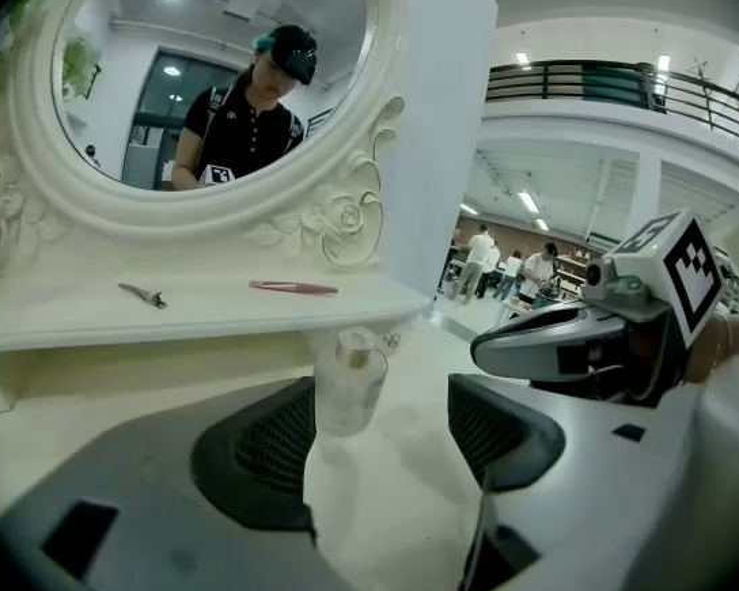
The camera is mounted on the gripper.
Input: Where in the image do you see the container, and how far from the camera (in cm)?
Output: (348, 386), 16.5 cm
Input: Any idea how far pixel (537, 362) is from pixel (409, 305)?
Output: About 19.3 cm
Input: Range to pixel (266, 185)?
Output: About 21.0 cm
